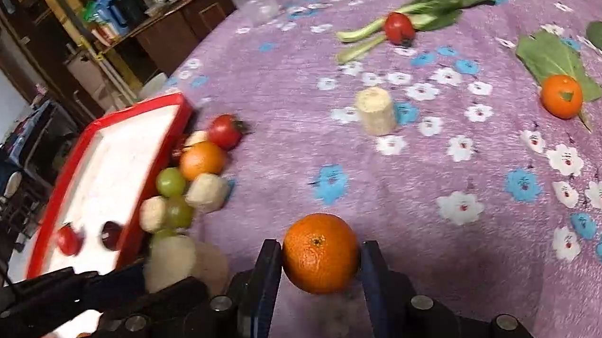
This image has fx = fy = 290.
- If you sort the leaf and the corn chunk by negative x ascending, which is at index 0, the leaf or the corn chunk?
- The leaf.
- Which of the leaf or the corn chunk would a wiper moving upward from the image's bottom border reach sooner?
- The corn chunk.
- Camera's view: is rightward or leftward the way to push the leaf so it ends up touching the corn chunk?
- Leftward.
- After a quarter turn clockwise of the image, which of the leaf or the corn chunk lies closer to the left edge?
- The corn chunk.
